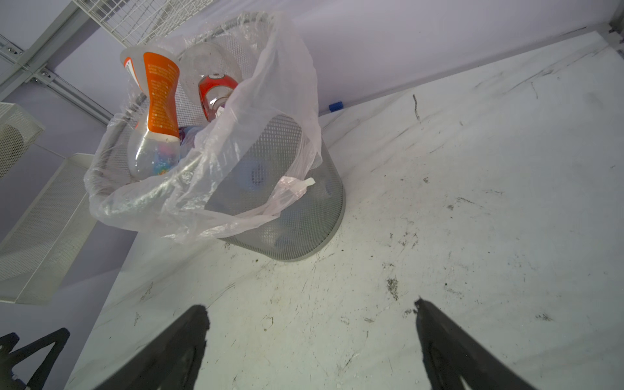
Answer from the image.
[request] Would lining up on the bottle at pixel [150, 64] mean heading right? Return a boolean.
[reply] false
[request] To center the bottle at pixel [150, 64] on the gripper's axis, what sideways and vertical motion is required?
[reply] 15.2 centimeters left; 9.3 centimeters up.
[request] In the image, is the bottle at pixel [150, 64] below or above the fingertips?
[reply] Above.
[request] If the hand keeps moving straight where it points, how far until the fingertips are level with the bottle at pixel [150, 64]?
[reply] Roughly 18.2 centimeters.
